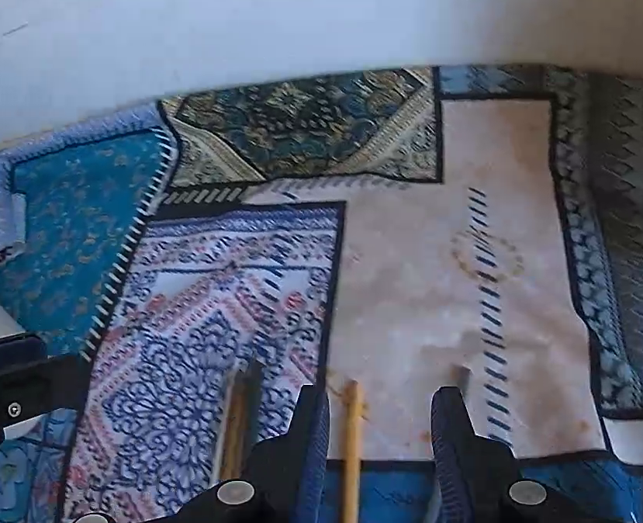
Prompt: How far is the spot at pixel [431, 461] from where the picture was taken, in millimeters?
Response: It's roughly 238 millimeters from the lens.

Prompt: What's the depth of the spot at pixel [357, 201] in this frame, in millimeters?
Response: The depth is 355 millimeters.

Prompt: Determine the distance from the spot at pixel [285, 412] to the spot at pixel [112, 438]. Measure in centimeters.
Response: Somewhere around 12.0 centimeters.

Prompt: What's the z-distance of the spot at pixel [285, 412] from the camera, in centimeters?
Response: Roughly 26.9 centimeters.

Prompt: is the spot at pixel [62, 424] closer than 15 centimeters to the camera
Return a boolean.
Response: False

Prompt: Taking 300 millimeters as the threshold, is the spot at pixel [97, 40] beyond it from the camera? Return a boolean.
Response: True

